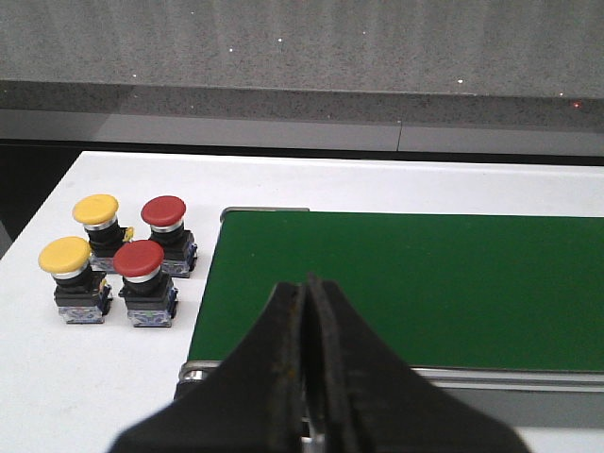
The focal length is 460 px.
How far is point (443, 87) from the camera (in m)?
0.54
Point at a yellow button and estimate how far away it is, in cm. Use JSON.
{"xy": [66, 255], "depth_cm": 36.3}
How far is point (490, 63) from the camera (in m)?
0.59
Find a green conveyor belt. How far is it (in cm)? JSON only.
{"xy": [462, 292], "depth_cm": 34.3}
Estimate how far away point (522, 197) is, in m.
0.54
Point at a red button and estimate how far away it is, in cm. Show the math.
Location: (162, 211)
Edges: (142, 210), (185, 210)
Size in the image = 185 - 142 = 43 px
Real size ≈ 3.7 cm
Depth = focal length × real size / size in the image = 460 × 3.7 / 43 = 39.6 cm
